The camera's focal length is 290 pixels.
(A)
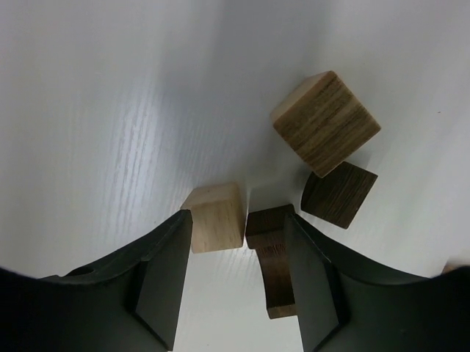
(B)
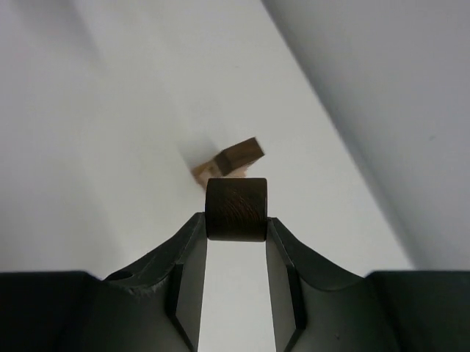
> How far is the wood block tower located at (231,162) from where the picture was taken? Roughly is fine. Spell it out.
Thirty-seven centimetres.
